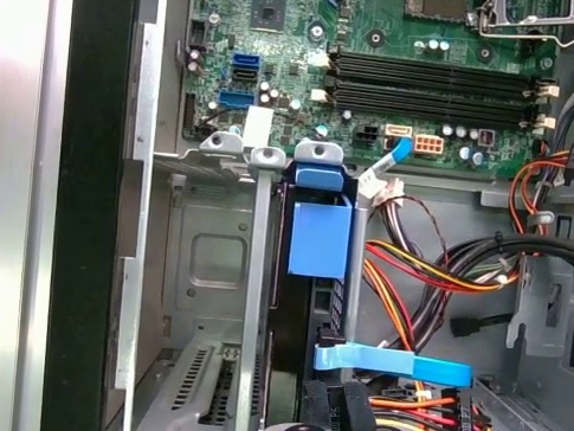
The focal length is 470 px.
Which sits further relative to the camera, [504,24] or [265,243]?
[504,24]

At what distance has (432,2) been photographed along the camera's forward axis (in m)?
0.31

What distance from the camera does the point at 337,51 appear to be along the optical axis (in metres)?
0.29

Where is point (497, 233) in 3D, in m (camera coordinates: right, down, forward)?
(0.125, 0.011, 0.272)

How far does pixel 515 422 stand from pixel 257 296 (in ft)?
0.62

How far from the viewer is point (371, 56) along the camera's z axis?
302 millimetres

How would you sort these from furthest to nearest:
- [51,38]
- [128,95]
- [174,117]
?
[51,38] → [174,117] → [128,95]

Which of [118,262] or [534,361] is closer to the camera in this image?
[118,262]

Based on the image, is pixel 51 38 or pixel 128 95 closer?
pixel 128 95

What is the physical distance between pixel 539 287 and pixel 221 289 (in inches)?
7.97

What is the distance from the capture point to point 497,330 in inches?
13.02

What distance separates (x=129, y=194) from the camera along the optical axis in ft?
0.51

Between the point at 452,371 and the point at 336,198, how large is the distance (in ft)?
0.24

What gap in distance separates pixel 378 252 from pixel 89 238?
16.7 cm

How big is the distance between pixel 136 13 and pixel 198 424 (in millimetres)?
163

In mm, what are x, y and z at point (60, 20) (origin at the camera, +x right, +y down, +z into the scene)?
(-151, -130, 320)

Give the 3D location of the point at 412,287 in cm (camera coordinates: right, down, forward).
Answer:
(8.8, 5.0, 32.5)

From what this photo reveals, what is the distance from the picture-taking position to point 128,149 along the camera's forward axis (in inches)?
6.03

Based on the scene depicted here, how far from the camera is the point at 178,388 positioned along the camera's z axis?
0.24 meters

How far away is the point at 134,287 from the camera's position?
157mm

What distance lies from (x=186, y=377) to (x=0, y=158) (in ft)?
0.65

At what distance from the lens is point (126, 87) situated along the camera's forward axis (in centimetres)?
14.9

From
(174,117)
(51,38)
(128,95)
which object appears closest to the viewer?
(128,95)
